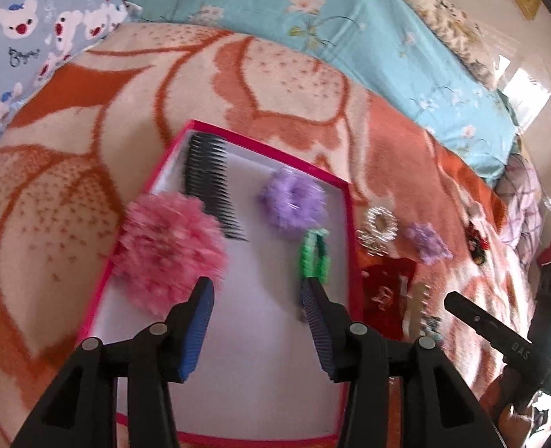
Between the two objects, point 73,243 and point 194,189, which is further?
point 194,189

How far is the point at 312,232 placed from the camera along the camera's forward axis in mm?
242

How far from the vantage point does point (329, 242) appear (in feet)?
0.86

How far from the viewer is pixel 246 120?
1.009 ft

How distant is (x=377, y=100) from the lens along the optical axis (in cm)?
40.7

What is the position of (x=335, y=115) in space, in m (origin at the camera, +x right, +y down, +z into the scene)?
(0.110, -0.195, 0.395)

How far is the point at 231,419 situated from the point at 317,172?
275mm

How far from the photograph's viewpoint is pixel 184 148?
0.23 meters

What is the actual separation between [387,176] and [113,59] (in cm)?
51.4

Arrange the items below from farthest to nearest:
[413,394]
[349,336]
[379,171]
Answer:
[379,171]
[349,336]
[413,394]

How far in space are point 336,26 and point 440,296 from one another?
1.633 ft

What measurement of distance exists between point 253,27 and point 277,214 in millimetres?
373

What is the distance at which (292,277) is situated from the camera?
22.4 cm

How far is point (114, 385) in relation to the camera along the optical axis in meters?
0.06

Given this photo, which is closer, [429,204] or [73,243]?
[73,243]

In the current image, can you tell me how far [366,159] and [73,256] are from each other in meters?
0.44

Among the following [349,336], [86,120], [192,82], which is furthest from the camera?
[192,82]

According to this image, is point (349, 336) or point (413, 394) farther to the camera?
point (349, 336)

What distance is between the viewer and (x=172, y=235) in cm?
15.6

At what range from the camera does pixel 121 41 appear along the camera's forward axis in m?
0.27

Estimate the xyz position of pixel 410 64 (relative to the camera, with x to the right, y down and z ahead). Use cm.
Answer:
(30.7, -34.9, 38.4)

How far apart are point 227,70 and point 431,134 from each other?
546 millimetres

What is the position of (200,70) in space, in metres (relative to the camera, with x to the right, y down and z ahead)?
(-0.112, -0.238, 0.304)
